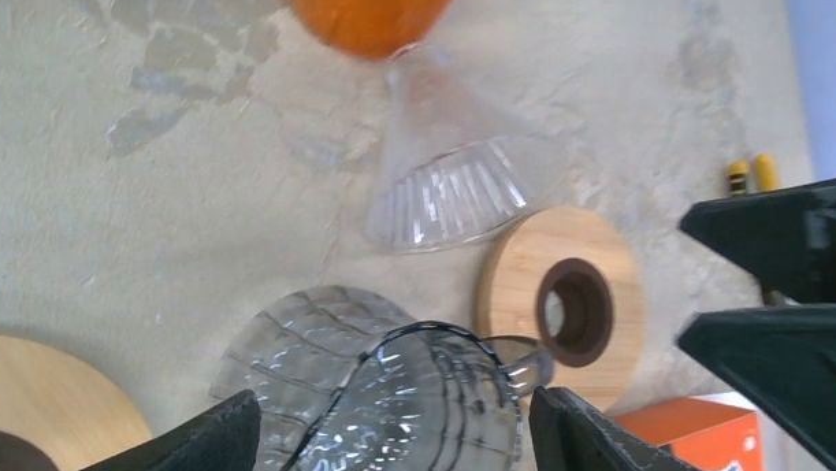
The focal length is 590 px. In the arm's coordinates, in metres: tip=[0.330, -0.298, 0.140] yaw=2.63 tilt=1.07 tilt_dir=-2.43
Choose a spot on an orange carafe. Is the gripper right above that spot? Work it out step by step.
Orange carafe: at (370, 8)
Where the gripper would land: (345, 393)
Error right in the picture ≈ 0.033 m
Error up in the picture ≈ 0.172 m
Picture right, in the arm's axes = (cos(yaw), sin(yaw)) = (cos(2.63), sin(2.63)) = (-0.872, 0.490)
Picture up, in the arm's axes = (-sin(yaw), cos(yaw)) = (-0.490, -0.872)
Move = error right × picture right + error up × picture up = 0.033 × (-0.872, 0.490) + 0.172 × (-0.490, -0.872) = (-0.113, -0.134) m
New position = tip + move = (0.330, -0.298) + (-0.113, -0.134) = (0.217, -0.432) m
Length of the move = √((-0.113)² + (-0.134)²) = 0.175 m
Lined up (within 0.02 m)? 0.175 ≥ 0.02, so no
